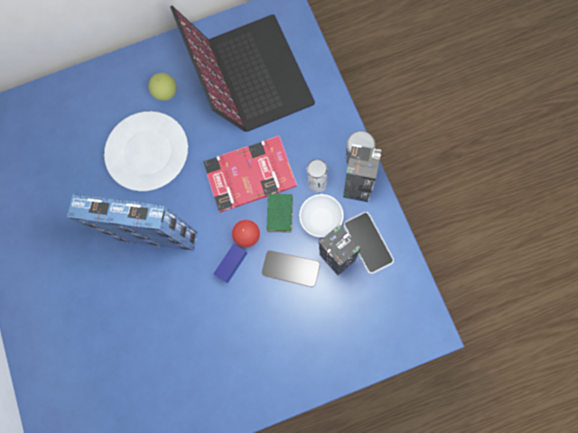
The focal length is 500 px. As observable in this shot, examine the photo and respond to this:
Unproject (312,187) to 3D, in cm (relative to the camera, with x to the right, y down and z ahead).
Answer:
(6.5, -7.9, 133.8)

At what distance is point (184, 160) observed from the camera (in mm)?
1417

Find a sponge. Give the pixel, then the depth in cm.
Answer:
[279, 213], 134.5 cm

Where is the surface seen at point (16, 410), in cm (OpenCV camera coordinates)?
(-69.9, 50.0, 129.6)

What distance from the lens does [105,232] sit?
4.109 feet

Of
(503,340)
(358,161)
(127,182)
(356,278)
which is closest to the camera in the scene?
(358,161)

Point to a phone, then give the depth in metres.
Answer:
[291,268], 1.331 metres

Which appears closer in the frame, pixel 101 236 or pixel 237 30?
pixel 101 236

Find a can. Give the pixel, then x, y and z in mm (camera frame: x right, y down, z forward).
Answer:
(317, 175), at (72, -104, 1254)

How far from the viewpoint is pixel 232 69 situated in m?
1.476

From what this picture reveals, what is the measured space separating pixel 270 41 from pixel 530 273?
56.25 inches

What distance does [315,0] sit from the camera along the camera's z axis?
242.2 centimetres

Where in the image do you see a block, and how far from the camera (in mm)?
(230,263), 1318 mm

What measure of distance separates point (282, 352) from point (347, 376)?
17.8cm

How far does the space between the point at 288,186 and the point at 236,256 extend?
24.2 centimetres

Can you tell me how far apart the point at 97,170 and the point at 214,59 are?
18.34 inches

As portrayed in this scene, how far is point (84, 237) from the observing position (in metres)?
1.400

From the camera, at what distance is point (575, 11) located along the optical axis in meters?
2.313

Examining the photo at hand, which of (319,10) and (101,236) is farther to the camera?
(319,10)

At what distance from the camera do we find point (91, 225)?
1166 mm

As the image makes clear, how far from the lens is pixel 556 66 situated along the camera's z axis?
2256 mm
